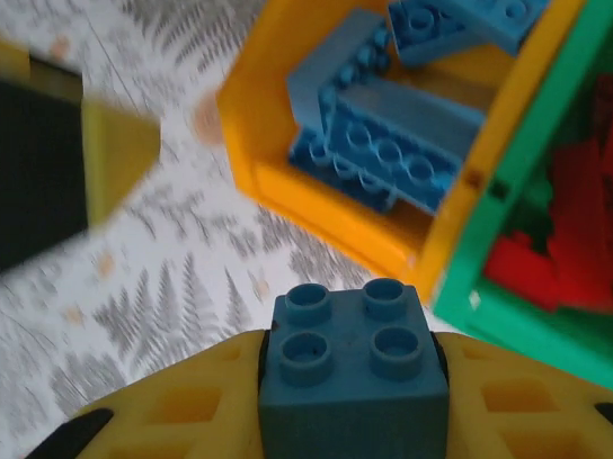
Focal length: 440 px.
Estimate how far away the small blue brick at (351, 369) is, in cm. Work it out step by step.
True span ≈ 3.0 cm
Opposite edges: (264, 369), (442, 369)
Span in pixels = 442 - 264 = 178 px
Distance from the camera = focal length · true span / span in pixels = 440 · 3.0 / 178 = 7.4 cm
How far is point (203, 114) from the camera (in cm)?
29.6
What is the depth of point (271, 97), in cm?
21.3
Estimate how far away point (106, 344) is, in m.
0.293
